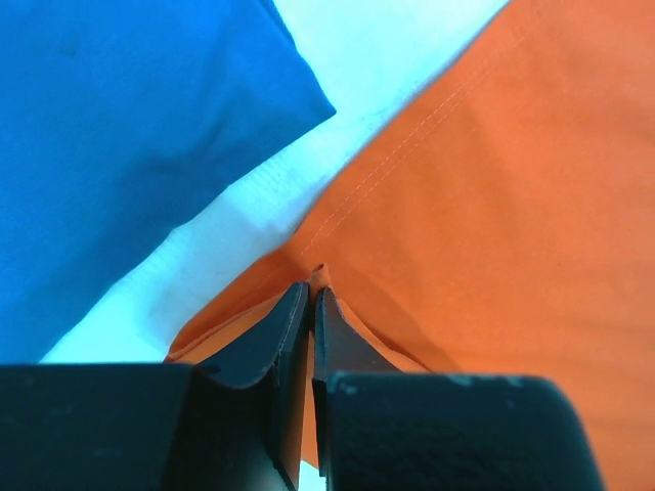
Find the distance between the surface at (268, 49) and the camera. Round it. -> I'd estimate 6in.
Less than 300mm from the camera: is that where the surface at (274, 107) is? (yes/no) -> Yes.
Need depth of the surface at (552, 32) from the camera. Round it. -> Looks like 8in.
